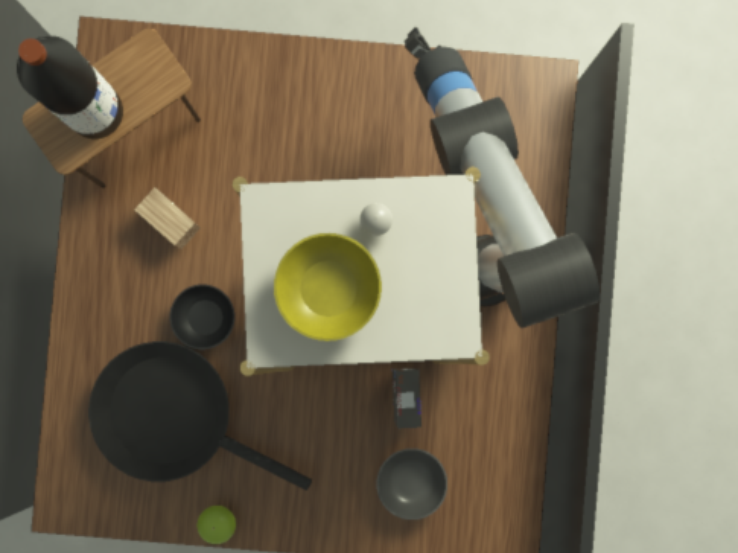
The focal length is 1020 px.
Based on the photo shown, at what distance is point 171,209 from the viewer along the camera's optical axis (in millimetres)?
1734

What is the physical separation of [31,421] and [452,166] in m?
1.086

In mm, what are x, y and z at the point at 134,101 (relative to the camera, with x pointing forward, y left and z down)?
(1608, 366, -273)

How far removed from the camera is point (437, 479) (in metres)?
1.748

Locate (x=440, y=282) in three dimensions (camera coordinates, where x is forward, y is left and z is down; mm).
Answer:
(1118, -79, 7)

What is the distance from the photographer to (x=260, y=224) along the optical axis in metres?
1.122

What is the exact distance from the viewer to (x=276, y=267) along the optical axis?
1.118 meters

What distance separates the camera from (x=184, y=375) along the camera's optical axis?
1.772 meters

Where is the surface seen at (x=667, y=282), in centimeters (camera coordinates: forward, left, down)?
(262.9, -77.1, 1.6)

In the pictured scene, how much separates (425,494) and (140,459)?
0.500 m

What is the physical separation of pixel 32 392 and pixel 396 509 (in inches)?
31.41

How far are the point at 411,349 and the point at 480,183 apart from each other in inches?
14.18

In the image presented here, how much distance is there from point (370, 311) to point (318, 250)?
8.8cm

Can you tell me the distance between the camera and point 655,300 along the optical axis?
2625 mm

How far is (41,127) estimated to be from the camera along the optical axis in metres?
1.604

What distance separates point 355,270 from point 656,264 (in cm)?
170.0

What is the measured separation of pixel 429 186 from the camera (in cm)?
112.7

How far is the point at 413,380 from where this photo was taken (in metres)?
1.592
